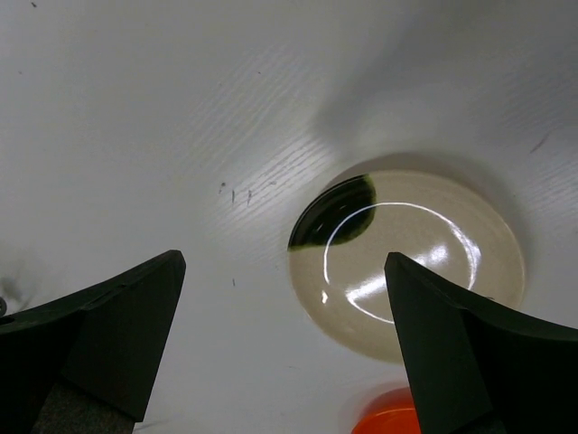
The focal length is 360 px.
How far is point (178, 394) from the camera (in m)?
0.402
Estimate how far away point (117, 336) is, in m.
0.096
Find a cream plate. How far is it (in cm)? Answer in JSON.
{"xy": [418, 214], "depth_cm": 22.6}
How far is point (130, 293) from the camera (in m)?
0.103
